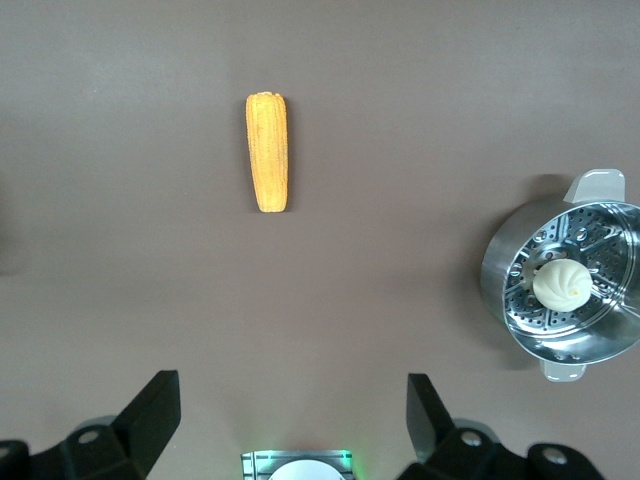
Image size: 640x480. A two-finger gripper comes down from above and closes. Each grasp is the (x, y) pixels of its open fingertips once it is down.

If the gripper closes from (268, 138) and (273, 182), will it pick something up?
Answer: No

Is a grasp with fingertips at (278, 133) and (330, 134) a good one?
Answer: No

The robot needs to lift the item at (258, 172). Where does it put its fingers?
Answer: [[245, 154], [296, 153]]

